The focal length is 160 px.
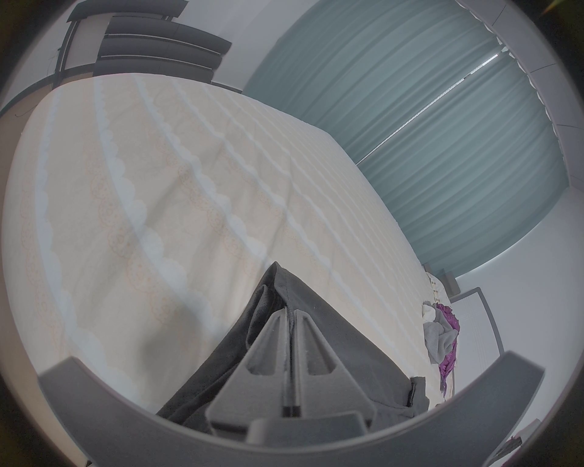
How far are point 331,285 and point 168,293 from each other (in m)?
0.181

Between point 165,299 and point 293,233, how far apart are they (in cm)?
15.4

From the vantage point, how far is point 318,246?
0.226 m

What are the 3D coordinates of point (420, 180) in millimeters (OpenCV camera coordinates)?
(1168, -488, 1141)

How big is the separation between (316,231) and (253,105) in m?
0.434

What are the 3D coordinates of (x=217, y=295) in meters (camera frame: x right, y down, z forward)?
(-0.056, 0.047, 0.109)

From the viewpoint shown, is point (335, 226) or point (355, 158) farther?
point (355, 158)

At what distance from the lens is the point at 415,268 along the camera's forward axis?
0.773 metres

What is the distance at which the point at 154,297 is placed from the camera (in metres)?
0.079

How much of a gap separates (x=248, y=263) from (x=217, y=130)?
0.700 ft

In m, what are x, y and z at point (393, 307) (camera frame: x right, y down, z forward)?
(0.233, 0.170, 0.303)

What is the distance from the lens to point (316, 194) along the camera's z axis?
0.304 meters

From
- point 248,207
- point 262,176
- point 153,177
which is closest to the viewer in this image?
point 153,177

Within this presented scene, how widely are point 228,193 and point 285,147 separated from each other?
0.796ft

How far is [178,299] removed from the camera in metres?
0.089

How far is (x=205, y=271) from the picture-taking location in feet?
0.366

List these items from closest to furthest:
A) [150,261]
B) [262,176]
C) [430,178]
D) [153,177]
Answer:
[150,261] → [153,177] → [262,176] → [430,178]

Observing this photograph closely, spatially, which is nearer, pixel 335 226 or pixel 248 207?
pixel 248 207

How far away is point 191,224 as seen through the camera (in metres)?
0.120

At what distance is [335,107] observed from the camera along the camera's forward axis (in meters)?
1.218

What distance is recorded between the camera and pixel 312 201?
280 mm

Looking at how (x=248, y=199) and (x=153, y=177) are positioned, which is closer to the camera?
(x=153, y=177)

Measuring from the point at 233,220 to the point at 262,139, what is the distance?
0.221 meters
